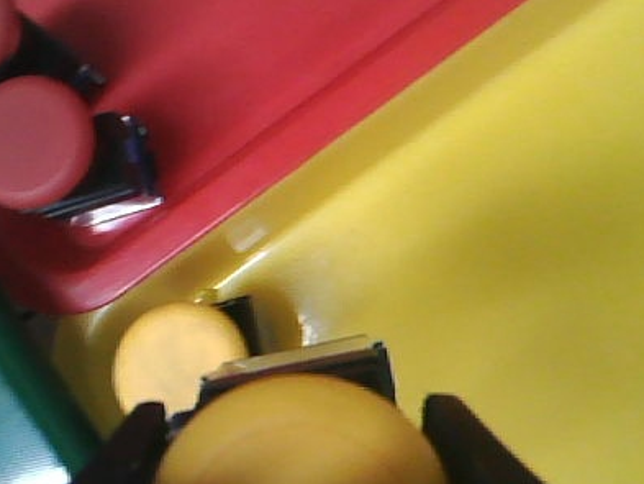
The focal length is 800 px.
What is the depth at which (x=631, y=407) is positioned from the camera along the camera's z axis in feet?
0.935

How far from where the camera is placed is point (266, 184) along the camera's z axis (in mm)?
269

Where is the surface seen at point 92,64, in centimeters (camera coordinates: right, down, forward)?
(-8.8, -6.8, 30.6)

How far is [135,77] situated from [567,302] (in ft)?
0.588

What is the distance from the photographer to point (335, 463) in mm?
91

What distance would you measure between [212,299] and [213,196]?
1.78 inches

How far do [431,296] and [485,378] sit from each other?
0.034 metres

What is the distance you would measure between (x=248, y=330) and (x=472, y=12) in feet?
0.422

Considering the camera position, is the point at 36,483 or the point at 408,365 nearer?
the point at 36,483

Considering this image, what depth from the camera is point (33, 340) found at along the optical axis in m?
0.246

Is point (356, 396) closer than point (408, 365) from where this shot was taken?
Yes

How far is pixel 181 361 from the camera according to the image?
0.222 meters

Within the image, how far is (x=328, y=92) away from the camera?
0.906 ft

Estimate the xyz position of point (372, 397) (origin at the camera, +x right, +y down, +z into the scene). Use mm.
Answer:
(6, 19, 98)

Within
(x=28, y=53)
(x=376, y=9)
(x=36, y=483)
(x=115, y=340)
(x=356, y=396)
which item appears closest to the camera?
(x=356, y=396)

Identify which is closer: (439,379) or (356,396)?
(356,396)

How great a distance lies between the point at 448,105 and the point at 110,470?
0.228 metres

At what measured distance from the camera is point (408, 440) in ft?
0.311

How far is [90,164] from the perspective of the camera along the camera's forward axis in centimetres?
23.1

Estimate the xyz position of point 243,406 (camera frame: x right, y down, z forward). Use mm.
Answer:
(-9, 19, 95)

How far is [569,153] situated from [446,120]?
0.045m

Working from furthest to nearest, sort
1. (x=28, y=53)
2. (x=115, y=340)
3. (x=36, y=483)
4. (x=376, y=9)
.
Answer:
(x=376, y=9), (x=115, y=340), (x=28, y=53), (x=36, y=483)

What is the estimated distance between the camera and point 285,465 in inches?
3.58
